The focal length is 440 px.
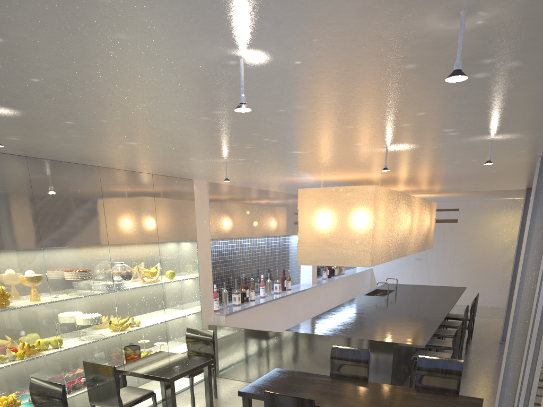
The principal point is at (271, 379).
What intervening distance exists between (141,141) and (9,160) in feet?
1.92

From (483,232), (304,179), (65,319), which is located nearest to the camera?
(65,319)

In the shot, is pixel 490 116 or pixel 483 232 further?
pixel 483 232

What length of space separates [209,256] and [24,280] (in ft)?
4.19

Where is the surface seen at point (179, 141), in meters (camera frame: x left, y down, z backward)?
(0.30, -0.76, -1.40)

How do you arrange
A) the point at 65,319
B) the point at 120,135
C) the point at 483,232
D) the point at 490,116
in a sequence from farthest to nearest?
1. the point at 483,232
2. the point at 65,319
3. the point at 120,135
4. the point at 490,116

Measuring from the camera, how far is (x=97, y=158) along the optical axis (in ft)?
5.66

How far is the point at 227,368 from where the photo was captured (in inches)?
115

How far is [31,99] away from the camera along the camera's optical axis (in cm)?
93

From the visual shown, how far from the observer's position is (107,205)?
202cm

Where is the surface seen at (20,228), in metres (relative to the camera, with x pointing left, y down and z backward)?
(0.96, -0.58, -1.67)

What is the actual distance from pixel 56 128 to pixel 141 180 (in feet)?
3.35

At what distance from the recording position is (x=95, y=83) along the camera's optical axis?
829 millimetres

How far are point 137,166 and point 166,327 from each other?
2.80 feet

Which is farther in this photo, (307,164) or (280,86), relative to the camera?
(307,164)

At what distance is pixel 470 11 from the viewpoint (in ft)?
1.86

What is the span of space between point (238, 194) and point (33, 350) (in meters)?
1.80

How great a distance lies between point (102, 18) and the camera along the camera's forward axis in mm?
573

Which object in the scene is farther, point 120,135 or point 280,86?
point 120,135

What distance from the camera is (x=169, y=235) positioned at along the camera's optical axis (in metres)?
2.41

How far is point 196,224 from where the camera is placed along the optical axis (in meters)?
2.63

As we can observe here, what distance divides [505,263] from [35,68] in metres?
5.54

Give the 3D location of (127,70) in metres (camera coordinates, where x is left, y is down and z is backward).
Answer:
(0.25, -0.54, -0.76)
